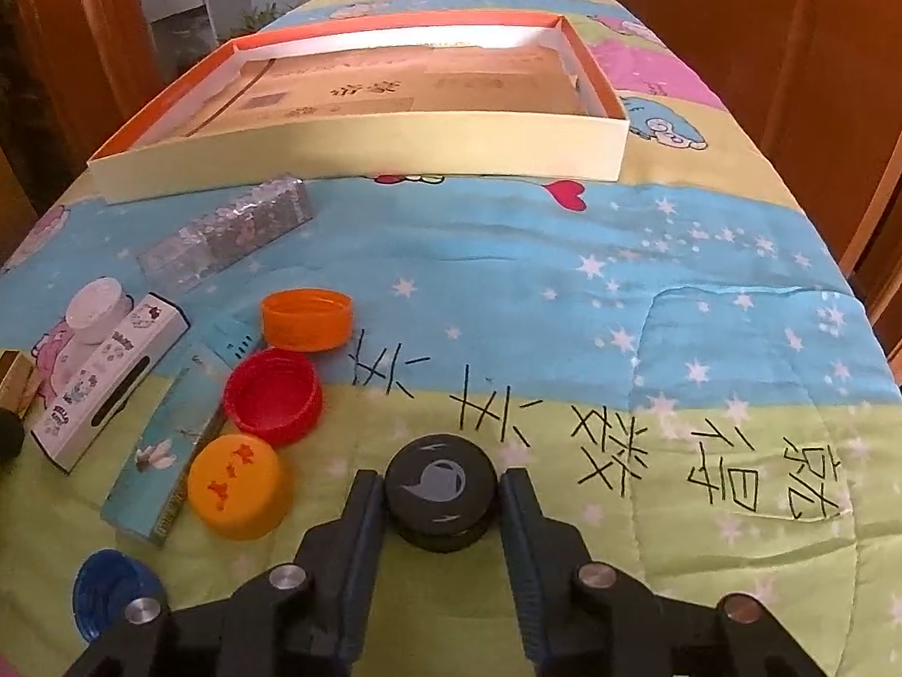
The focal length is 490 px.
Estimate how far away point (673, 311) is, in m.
0.164
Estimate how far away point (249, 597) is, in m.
0.067
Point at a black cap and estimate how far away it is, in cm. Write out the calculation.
Position in the image: (442, 482)
Opposite edges: (440, 434), (440, 551)
Span in the image = 551 - 434 = 117 px
True span ≈ 3.0 cm
Distance = focal length × true span / span in the image = 490 × 3.0 / 117 = 12.6 cm
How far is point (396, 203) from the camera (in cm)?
20.8
